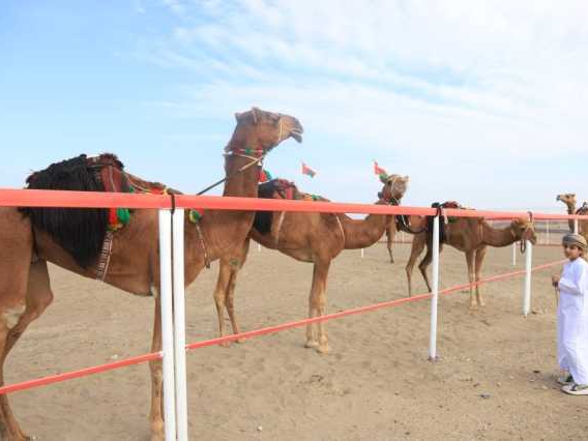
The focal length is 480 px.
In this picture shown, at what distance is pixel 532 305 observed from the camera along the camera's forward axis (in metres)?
8.88

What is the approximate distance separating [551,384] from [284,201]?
3.22 m

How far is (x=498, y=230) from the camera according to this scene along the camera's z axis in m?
9.21

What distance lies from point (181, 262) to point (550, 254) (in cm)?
2127

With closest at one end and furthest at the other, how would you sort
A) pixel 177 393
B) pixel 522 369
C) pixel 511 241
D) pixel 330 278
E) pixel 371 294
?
1. pixel 177 393
2. pixel 522 369
3. pixel 511 241
4. pixel 371 294
5. pixel 330 278

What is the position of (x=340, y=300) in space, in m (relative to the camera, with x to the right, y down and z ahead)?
(0.98, 1.70, 10.12)

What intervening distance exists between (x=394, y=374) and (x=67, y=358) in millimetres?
3871

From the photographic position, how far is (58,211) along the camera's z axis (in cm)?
313

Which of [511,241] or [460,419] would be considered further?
[511,241]

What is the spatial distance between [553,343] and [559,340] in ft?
5.57

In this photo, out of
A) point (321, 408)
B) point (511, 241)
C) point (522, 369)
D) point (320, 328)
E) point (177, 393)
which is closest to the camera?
point (177, 393)

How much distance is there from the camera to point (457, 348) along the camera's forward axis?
5.91 m

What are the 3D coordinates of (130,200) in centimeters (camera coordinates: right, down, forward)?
(-81, -10, 237)

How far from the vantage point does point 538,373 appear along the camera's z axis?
15.7ft

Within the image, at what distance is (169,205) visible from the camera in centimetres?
252

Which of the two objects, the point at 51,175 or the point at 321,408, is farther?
the point at 321,408

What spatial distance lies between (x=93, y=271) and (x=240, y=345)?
3.05m

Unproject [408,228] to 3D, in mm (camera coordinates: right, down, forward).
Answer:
(2054, 140, 8550)

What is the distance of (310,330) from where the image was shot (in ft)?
19.9

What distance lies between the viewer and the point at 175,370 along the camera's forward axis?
285 cm

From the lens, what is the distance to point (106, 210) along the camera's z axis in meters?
3.32

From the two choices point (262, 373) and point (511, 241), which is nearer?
point (262, 373)

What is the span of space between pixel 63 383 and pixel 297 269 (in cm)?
1089
